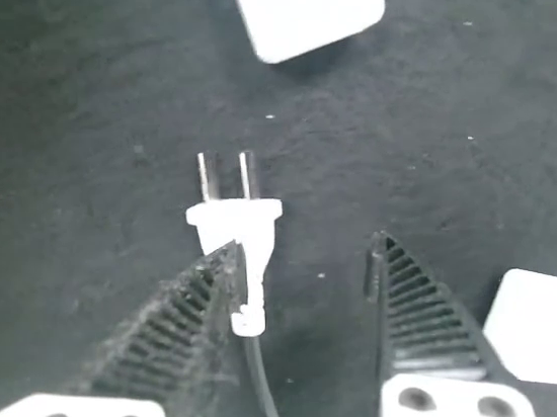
distance camera pixel (457, 235)
About 14.7 centimetres.
Could you tell me how far apart pixel (219, 147) and pixel (440, 314) really are?
About 7.2 centimetres.
What is the distance between pixel (225, 378) and pixel (134, 196), measured point to point?
About 6.5 centimetres.
Tell me how far into the scene pixel (109, 159) sits, measured from the camera.
About 12.7 centimetres.
How far does pixel (225, 378) lie from the point of view of this shot?
About 14.9 centimetres.
So which is further, pixel (134, 196) or pixel (440, 314)?
Pixel (134, 196).
